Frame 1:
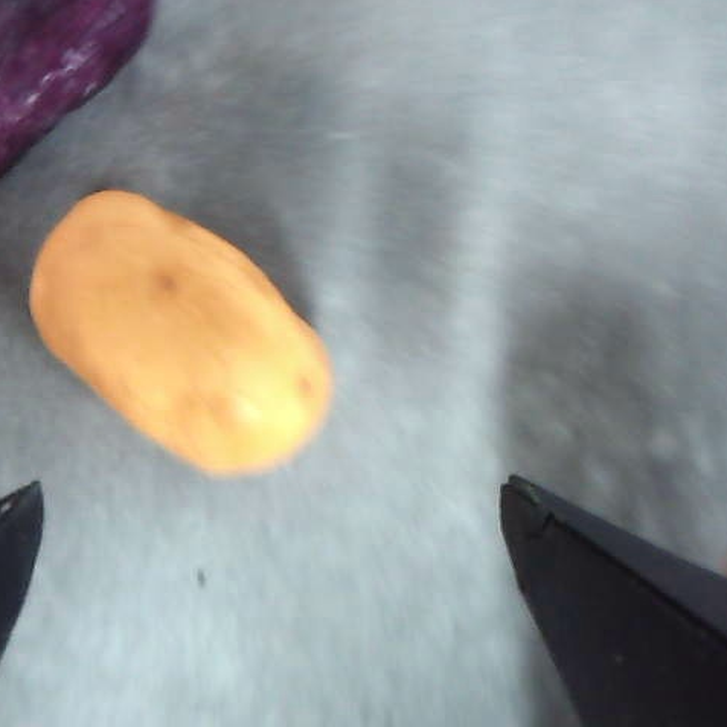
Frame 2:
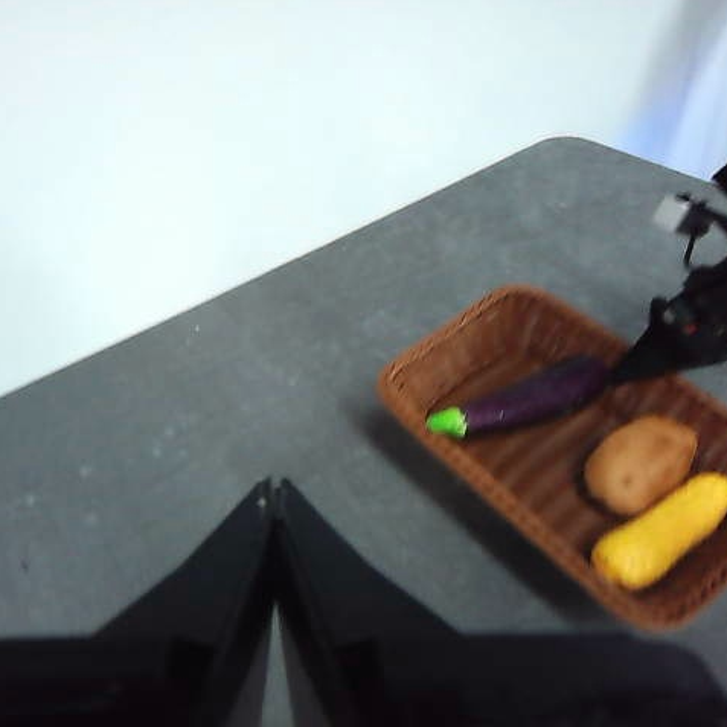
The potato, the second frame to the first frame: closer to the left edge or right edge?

Left edge.

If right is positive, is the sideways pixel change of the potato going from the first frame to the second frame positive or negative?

Positive.

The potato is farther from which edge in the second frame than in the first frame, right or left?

Left.

